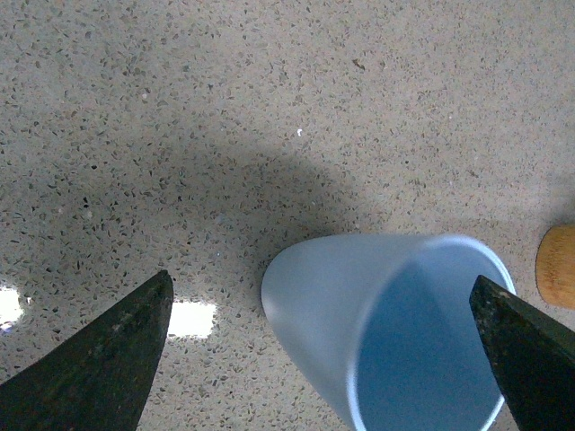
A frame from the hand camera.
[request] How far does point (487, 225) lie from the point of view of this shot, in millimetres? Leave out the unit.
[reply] 286
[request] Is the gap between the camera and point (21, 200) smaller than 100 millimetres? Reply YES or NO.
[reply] NO
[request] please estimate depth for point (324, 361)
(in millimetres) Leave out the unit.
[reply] 108
